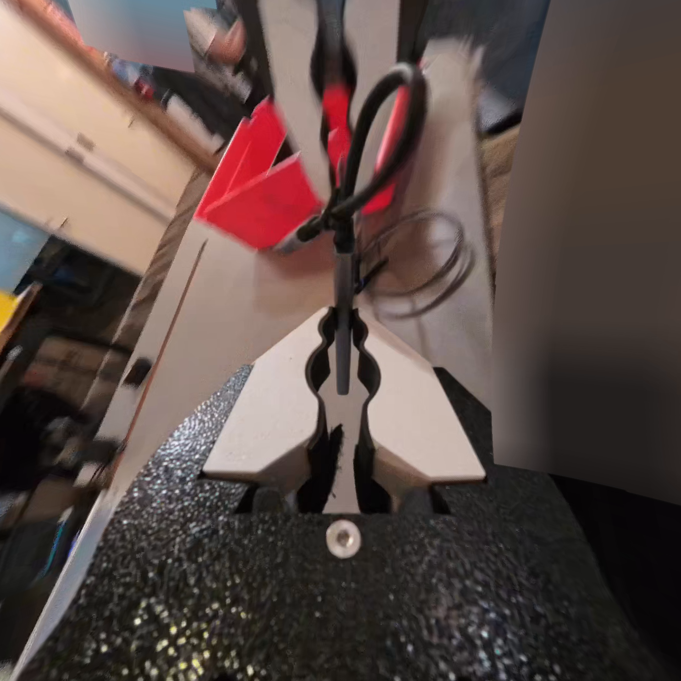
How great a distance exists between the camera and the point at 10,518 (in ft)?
8.62

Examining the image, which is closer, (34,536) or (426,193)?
(426,193)

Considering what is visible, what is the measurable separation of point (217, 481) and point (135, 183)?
5114 millimetres

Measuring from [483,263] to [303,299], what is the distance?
0.20 meters

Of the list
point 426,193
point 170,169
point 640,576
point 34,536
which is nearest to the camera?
point 640,576

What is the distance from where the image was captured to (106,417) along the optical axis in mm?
604

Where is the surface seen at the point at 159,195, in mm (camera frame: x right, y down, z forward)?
(-2586, -2073, 4088)

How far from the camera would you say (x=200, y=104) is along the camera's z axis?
168.0cm

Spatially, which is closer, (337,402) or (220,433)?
(220,433)

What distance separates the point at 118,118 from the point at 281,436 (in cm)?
560.8

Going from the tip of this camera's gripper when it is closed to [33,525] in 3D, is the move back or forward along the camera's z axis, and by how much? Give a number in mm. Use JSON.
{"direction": "forward", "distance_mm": 250}

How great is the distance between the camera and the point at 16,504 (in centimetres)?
259.6

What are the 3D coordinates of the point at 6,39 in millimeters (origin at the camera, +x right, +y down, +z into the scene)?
(-3537, -3191, 3026)

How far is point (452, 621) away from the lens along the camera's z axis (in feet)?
0.14

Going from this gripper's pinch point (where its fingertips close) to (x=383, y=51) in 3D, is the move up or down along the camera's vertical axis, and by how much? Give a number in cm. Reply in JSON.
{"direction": "up", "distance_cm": 11.7}

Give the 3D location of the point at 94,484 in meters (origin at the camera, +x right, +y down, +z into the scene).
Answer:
(-0.437, 0.256, 0.508)

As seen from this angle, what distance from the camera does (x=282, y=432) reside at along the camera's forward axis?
0.07 metres

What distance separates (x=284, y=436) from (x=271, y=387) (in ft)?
0.06

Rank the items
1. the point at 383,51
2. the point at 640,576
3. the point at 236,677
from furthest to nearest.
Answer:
the point at 640,576
the point at 383,51
the point at 236,677

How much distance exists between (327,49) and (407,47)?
53 millimetres

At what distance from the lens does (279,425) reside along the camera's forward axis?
0.07 meters

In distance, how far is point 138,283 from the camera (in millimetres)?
3726

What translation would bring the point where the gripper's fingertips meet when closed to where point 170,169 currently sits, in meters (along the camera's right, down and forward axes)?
(-2.551, -2.546, 4.134)

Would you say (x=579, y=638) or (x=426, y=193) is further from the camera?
(x=426, y=193)

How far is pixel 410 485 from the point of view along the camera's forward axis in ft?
0.21

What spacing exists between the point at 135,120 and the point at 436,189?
558.8cm

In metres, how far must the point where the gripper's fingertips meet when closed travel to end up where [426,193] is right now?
0.22
